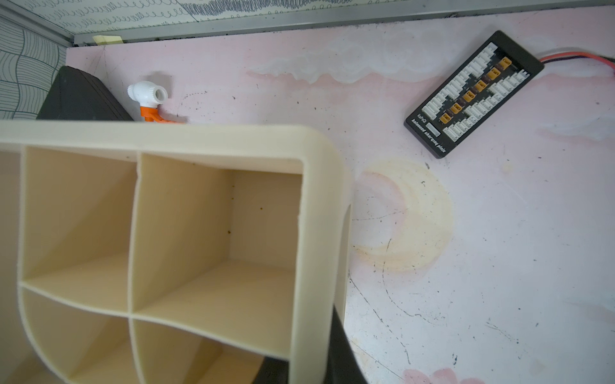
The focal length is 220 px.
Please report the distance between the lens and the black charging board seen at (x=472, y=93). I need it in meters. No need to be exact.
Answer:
Maybe 0.27 meters.
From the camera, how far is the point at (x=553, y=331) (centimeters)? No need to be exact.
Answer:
26 centimeters from the camera.
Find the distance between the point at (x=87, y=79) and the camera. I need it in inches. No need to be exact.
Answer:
17 inches from the camera.
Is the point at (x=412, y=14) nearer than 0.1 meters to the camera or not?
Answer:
no
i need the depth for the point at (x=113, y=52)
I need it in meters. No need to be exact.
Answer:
0.46 meters from the camera.
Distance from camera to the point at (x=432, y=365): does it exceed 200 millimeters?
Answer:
yes
